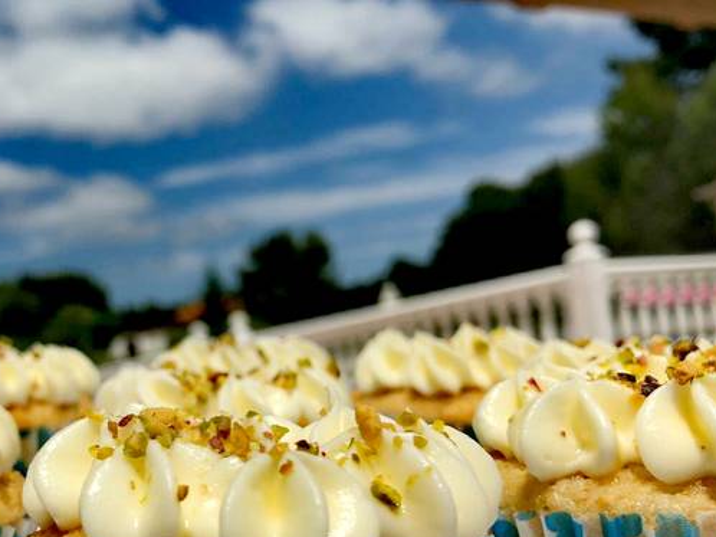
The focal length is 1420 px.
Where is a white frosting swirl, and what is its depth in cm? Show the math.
Pixel: (265, 495)
Edges: (23, 491), (498, 500)
Apparent size = √((498 − 23)² + (500 − 491)²) = 475 px
Real size ≈ 6.7 cm
Depth = focal length × real size ÷ apparent size = 1420 × 6.7 ÷ 475 = 20.0 cm
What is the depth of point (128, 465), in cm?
20.4
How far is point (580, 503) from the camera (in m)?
0.234
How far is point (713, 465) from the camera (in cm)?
22.5
